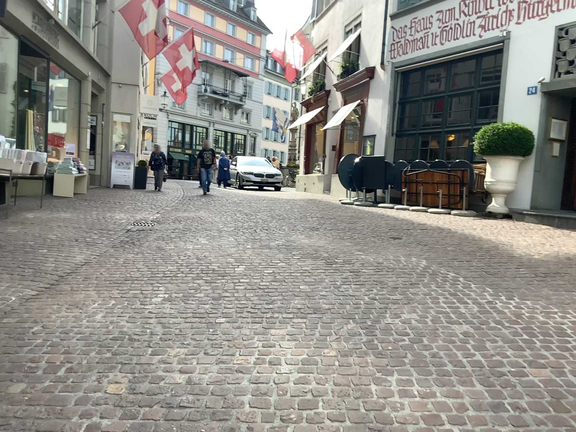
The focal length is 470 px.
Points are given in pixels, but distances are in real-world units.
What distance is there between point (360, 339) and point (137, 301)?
1.82 meters

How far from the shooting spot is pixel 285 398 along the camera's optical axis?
2350mm

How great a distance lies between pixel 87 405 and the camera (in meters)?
2.29

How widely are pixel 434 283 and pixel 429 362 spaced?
1695 mm

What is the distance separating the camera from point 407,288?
422 cm

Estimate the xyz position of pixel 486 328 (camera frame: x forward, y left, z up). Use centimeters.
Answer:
(322, -138, -76)

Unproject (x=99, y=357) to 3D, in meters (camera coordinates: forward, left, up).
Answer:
(2.78, 1.08, -0.83)

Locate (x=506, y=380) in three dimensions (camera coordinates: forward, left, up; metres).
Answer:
(2.53, -1.19, -0.88)

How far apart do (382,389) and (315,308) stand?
4.14 ft

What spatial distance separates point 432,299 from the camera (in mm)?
3873

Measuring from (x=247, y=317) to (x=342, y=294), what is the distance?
0.96 m

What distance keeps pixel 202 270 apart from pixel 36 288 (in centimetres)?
151

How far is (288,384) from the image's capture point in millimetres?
2477

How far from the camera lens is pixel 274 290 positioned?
414 centimetres

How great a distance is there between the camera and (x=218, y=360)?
2752mm

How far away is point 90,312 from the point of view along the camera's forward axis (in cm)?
351

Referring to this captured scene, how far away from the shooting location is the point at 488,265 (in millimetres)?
4914

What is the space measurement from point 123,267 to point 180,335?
1.97 meters
